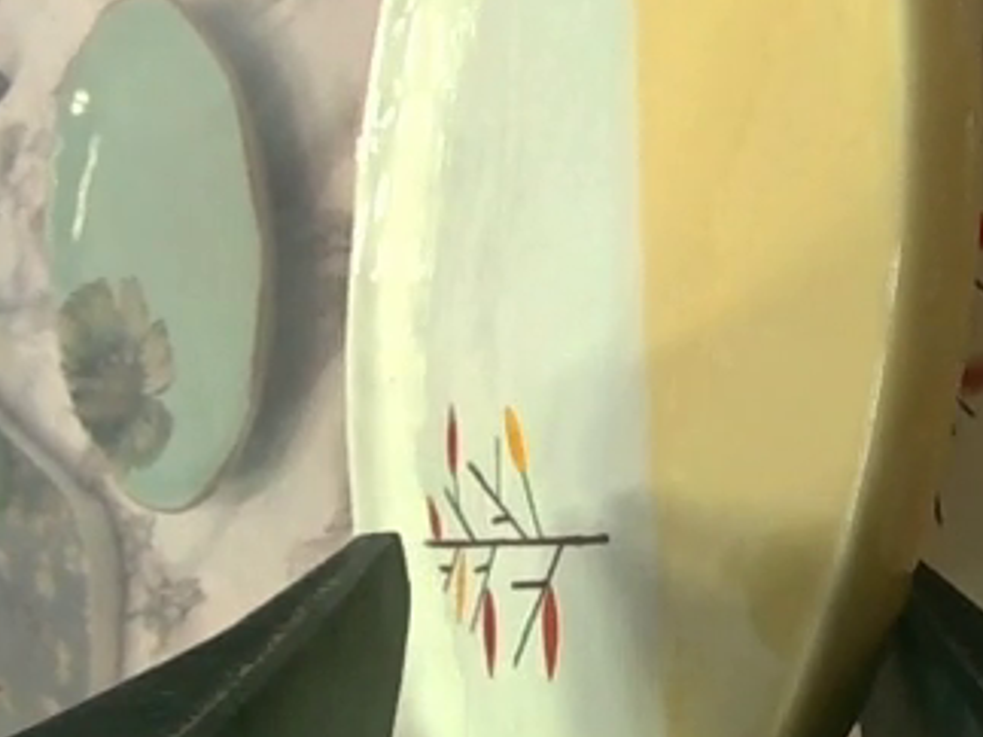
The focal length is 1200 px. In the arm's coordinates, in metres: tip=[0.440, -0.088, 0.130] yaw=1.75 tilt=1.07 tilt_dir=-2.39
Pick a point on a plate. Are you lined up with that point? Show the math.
Plate: at (159, 269)
Where the gripper would land if it went straight down: (661, 556)
Gap right in the image ≈ -0.382 m
Gap up in the image ≈ 0.063 m
Image right, in the arm's axes = (cos(yaw), sin(yaw)) = (cos(1.75), sin(1.75)) = (-0.178, 0.984)
Image up, in the arm's axes = (-sin(yaw), cos(yaw)) = (-0.984, -0.178)
Move = gap right × image right + gap up × image up = -0.382 × (-0.178, 0.984) + 0.063 × (-0.984, -0.178) = (0.006, -0.387) m
New position = tip + move = (0.440, -0.088) + (0.006, -0.387) = (0.446, -0.475) m
Length of the move = √(0.006² + (-0.387)²) = 0.387 m
Lined up (within 0.02 m)? 0.387 ≥ 0.02, so no
